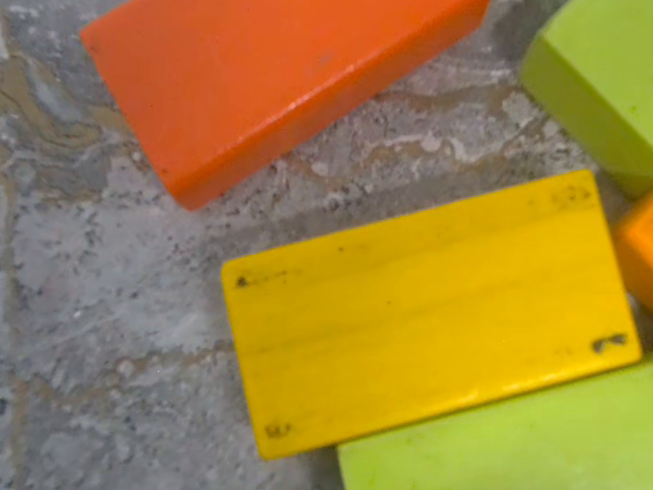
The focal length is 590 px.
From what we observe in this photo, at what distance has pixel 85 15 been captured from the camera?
11.0 cm

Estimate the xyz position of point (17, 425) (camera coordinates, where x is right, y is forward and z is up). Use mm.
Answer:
(-51, 99, -28)

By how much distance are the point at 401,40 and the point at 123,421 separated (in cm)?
7.3

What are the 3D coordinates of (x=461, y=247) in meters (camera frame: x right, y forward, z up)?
(0.020, 0.086, -0.001)

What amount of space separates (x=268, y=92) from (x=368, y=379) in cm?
4.3

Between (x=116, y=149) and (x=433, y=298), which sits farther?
(x=116, y=149)

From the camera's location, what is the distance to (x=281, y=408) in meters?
0.084

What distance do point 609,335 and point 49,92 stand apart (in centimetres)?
9.9

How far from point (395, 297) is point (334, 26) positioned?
4.0cm

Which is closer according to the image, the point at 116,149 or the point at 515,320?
the point at 515,320

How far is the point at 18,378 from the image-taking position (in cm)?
10.0

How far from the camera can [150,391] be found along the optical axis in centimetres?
9.8

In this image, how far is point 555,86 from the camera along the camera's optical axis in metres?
0.096

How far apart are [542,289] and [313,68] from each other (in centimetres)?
4.6

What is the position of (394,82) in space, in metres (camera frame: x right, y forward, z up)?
(0.012, 0.103, 0.025)

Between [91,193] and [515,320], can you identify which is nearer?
[515,320]

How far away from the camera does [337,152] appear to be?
0.341 ft

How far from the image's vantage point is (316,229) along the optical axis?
10.2 centimetres

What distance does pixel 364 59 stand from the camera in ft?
0.305

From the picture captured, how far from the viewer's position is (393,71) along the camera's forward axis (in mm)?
99

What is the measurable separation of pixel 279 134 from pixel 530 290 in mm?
44
